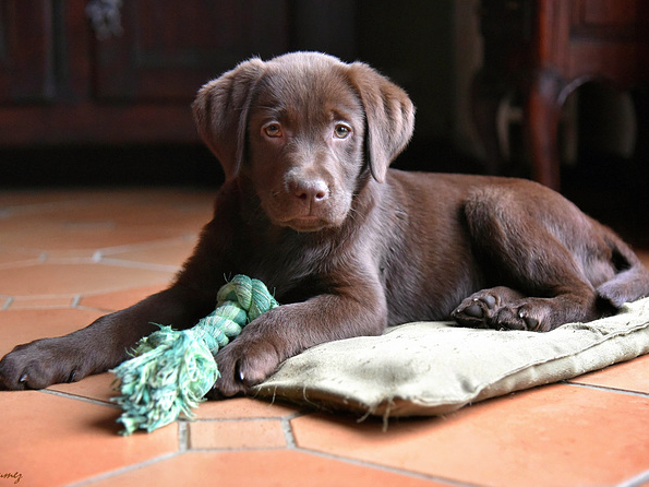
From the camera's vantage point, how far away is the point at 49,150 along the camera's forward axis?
7.11 meters

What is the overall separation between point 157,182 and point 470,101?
11.4 feet

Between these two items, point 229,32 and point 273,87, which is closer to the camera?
point 273,87

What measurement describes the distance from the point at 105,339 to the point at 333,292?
64cm

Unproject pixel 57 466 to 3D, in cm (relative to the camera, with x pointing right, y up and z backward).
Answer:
(-51, -43, -157)

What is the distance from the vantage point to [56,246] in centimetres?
430

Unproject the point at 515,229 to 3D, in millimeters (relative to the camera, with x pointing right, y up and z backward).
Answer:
(618, 44, -2656)

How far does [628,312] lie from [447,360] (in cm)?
84

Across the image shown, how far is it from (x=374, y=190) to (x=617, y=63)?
6.83ft

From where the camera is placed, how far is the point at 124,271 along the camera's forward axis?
364 cm

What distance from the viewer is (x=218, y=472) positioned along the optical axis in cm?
153

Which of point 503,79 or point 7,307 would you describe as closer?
point 7,307

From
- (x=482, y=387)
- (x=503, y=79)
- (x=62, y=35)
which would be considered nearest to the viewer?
(x=482, y=387)

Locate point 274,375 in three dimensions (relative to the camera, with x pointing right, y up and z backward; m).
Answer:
(-0.12, -0.32, -2.02)

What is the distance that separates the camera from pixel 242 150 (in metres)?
2.37

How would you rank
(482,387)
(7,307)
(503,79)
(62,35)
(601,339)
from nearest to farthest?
(482,387) < (601,339) < (7,307) < (503,79) < (62,35)

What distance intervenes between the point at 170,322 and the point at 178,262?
148 centimetres

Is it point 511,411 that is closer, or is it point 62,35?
point 511,411

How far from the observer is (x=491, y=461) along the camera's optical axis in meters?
1.60

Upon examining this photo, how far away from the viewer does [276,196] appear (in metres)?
2.21

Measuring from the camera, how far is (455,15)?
6195 mm

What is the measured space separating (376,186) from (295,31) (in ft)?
13.5

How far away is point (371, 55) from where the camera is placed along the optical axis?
22.9 ft
